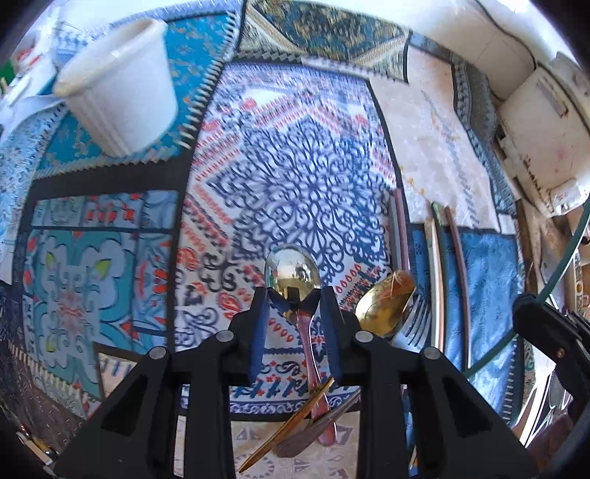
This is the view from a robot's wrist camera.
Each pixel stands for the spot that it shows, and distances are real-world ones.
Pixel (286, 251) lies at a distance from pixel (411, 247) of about 101mm.
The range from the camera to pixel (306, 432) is 109mm.
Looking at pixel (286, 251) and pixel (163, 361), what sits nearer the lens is pixel (163, 361).
